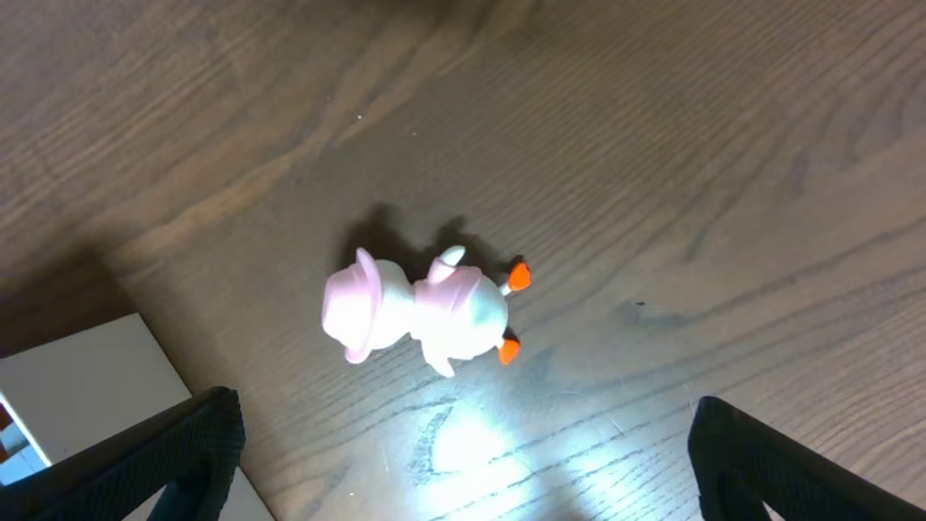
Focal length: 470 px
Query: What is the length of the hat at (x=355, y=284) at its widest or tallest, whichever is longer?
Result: about 5.4 centimetres
